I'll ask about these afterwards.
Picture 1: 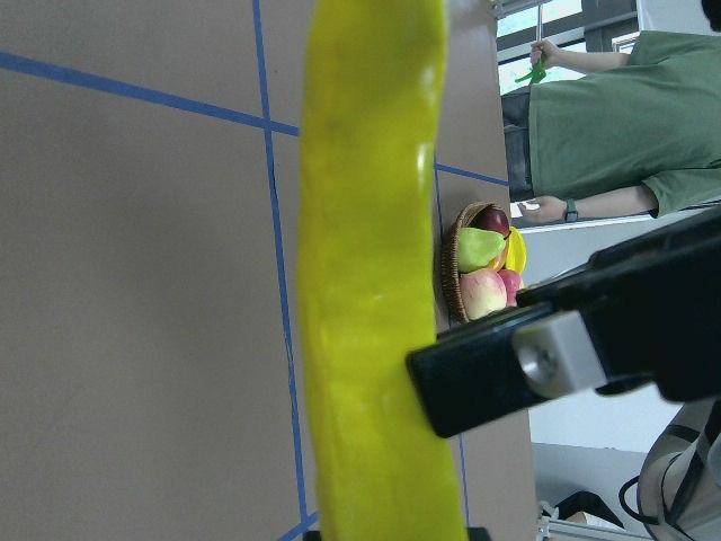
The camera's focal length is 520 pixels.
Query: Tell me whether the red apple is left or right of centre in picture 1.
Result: right
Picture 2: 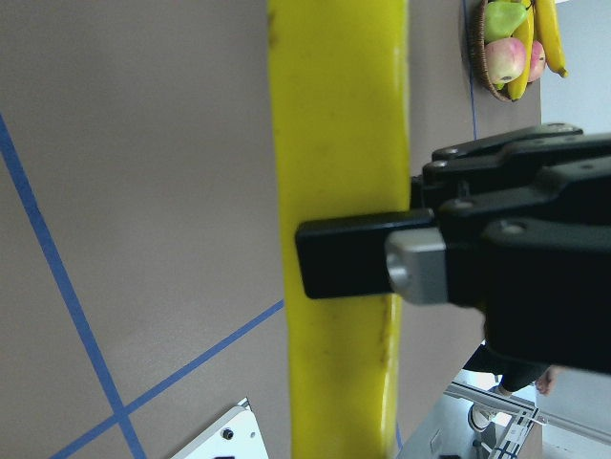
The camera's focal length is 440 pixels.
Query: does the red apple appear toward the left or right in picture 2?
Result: right
